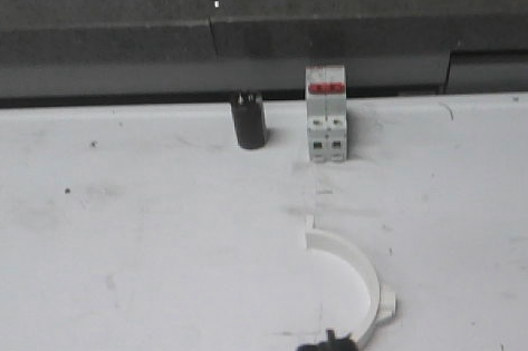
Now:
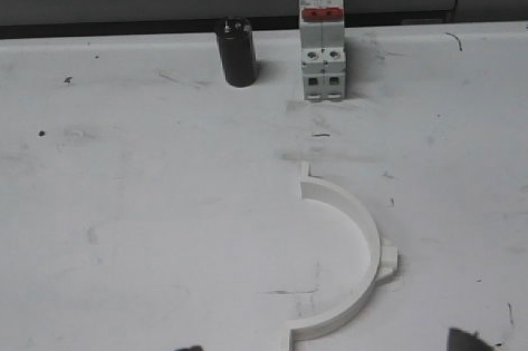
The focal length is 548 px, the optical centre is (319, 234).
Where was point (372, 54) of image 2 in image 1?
[371, 121]
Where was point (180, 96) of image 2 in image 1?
[196, 158]
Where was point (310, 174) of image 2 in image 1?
[315, 226]
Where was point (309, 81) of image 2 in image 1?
[314, 145]
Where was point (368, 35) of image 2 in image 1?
[368, 105]
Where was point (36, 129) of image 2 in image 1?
[62, 187]
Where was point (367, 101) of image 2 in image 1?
[367, 163]
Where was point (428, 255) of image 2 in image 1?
[424, 300]
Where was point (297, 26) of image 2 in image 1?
[304, 98]
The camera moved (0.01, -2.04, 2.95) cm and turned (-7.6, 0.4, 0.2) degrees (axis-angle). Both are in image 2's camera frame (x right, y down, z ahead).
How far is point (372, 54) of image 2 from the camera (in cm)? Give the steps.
Same point in image 1: (371, 121)
Lens distortion: small
With the camera's turn undone = (371, 121) rotated by (7.6, -0.4, -0.2) degrees = (368, 43)
Shift in y = 43 - 54 = -11 px
Pixels from centre = 43 - 234 = -191 px
Depth = (focal length · move down - pixels from centre · move ahead) / shift = (548 · (-2.04) - (-191) · 2.95) / (-11) = (-1117.92 - (-563.45)) / (-11) = -554.47 / (-11) = 50.4 cm
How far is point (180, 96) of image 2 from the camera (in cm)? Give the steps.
Same point in image 1: (196, 158)
Lens distortion: small
With the camera's turn undone = (196, 158) rotated by (7.6, -0.4, -0.2) degrees = (188, 82)
Shift in y = 82 - 96 = -14 px
Pixels from centre = 82 - 234 = -152 px
Depth = (focal length · move down - pixels from centre · move ahead) / shift = (548 · (-2.04) - (-152) · 2.95) / (-14) = (-1117.92 - (-448.4)) / (-14) = -669.52 / (-14) = 47.8 cm
